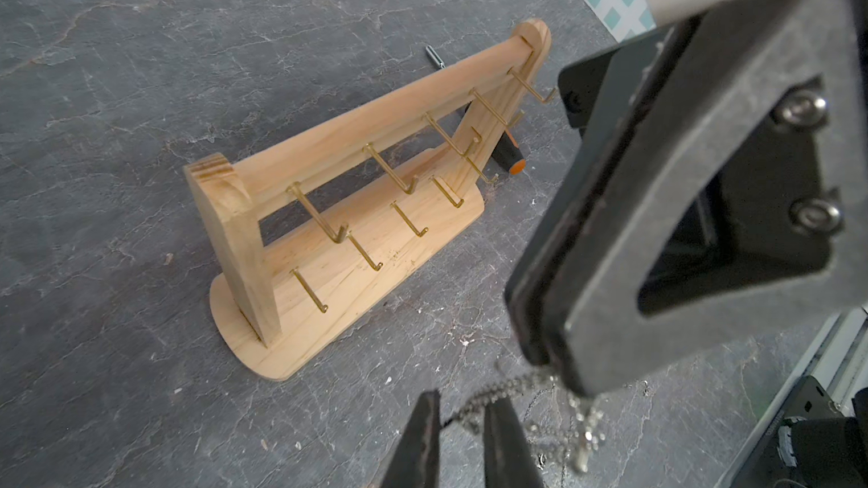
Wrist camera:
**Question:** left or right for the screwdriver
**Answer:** For the screwdriver, it's right.

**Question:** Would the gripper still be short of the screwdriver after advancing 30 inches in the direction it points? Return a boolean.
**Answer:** false

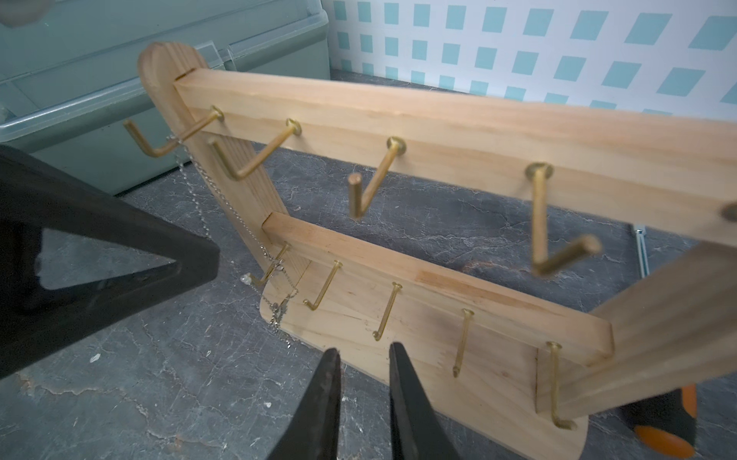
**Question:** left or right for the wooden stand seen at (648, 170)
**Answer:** For the wooden stand seen at (648, 170), it's right.

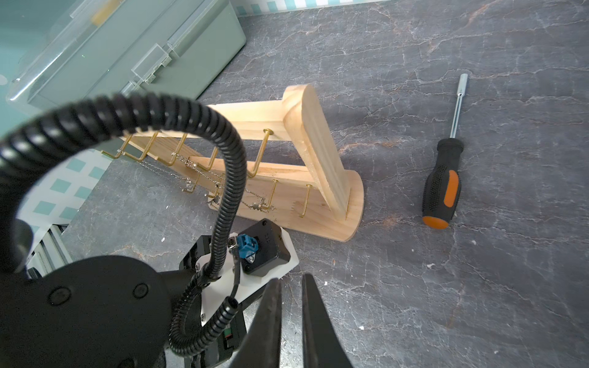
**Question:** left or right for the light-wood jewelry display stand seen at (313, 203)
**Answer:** For the light-wood jewelry display stand, it's right.

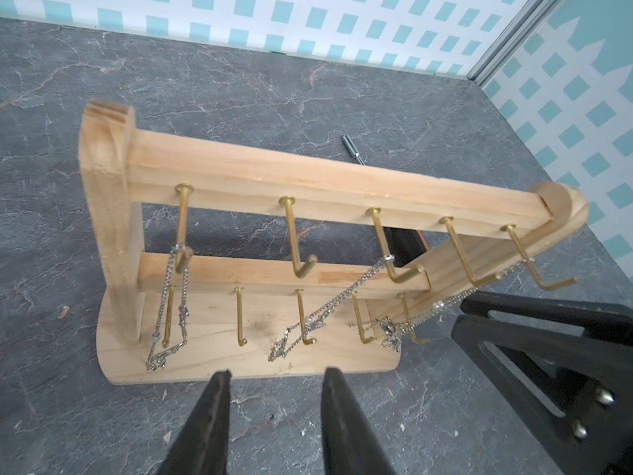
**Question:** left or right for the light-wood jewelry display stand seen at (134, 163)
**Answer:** For the light-wood jewelry display stand, it's left.

